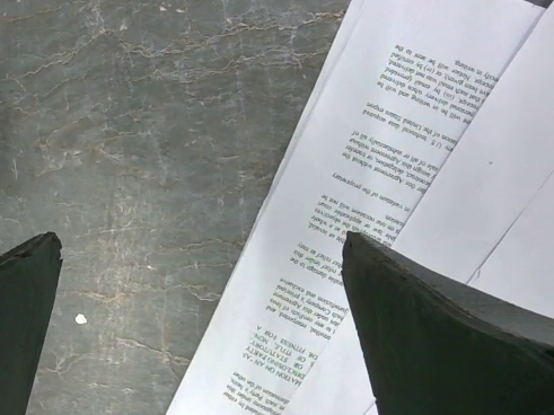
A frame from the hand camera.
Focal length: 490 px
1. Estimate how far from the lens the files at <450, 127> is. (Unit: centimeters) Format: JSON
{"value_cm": 27.4}
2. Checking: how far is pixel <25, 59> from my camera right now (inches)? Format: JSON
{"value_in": 11.1}
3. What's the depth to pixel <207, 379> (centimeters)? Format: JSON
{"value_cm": 28.2}
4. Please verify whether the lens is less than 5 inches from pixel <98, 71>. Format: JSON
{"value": false}
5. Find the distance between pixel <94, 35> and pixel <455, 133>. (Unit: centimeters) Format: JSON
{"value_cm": 21.4}
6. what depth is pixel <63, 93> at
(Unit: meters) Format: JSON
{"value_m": 0.281}
